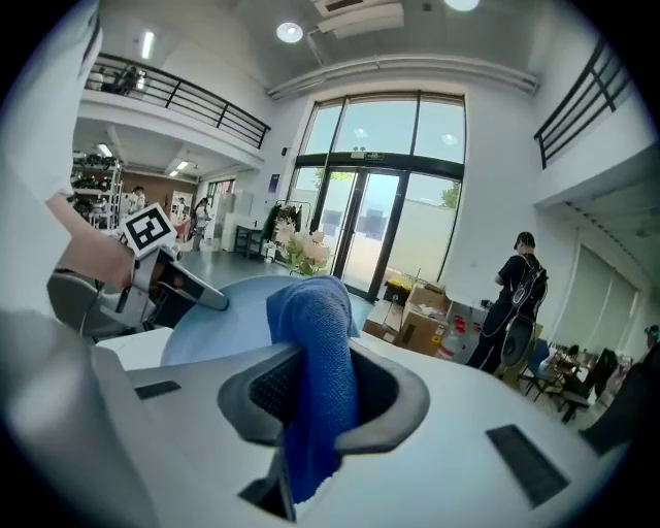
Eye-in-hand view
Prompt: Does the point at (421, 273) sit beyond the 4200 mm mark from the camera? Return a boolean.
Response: false

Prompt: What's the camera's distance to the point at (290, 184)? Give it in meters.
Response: about 3.465 m

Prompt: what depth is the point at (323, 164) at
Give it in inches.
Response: about 119.3 in

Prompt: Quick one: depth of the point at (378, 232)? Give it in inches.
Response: about 103.9 in

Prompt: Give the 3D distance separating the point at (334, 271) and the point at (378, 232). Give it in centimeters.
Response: about 111.7 cm

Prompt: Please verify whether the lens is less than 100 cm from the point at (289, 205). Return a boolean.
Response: false

